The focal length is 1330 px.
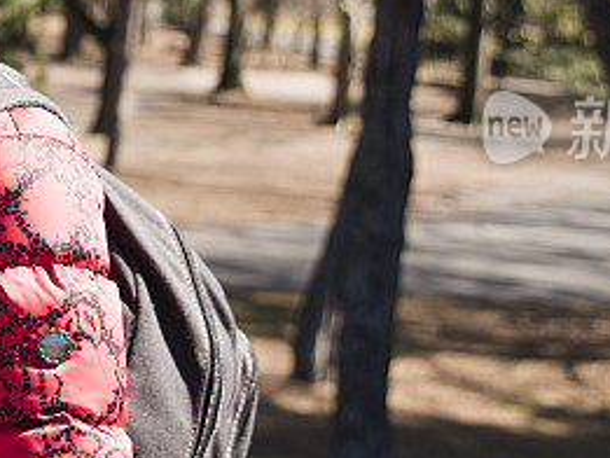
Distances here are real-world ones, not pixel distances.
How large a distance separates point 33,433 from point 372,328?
6.76 m

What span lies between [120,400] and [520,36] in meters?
39.7

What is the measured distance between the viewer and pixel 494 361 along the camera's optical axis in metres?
12.3

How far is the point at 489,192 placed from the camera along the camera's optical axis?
2423 cm

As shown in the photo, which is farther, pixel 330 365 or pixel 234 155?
pixel 234 155

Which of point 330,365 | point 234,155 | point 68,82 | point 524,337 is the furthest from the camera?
point 68,82

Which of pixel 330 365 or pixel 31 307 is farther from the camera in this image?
pixel 330 365

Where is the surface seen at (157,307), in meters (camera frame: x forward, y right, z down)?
(1.50, -0.17, 0.09)

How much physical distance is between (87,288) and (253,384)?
1.52ft

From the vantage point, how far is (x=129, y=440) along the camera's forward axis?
54.2 inches

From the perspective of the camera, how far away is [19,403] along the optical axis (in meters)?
1.23

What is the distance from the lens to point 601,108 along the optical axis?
1392cm

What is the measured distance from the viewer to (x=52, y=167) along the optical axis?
1.31 m

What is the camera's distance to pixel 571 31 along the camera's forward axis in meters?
37.0

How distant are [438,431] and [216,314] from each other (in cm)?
875

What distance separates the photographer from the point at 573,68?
36.3m

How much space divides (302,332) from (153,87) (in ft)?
89.7

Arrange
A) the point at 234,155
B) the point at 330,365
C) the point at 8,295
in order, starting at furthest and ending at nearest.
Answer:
the point at 234,155 > the point at 330,365 > the point at 8,295

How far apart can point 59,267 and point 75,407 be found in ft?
0.44

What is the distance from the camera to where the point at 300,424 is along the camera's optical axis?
31.3 ft

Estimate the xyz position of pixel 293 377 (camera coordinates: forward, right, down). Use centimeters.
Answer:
(1049, -11, 113)

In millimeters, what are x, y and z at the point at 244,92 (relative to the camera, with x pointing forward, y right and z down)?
(37177, -1685, -3798)
